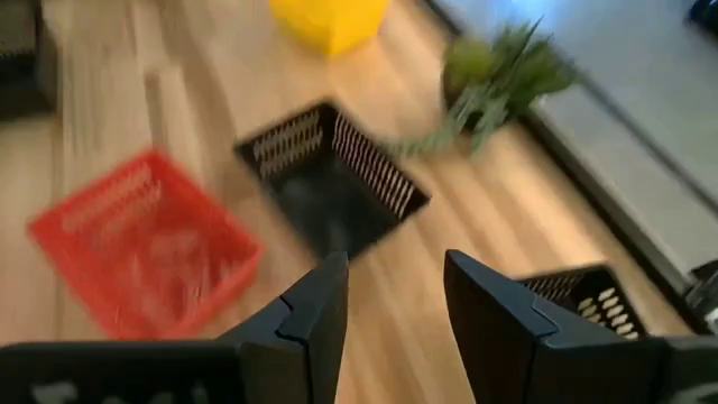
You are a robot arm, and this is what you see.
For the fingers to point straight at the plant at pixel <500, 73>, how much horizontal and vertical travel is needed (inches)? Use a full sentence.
In the plane at right angles to the fingers, the tool must move to align with the plant at pixel <500, 73> by 5.0 inches to the right and 2.0 inches up.

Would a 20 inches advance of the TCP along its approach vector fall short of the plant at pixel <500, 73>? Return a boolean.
False

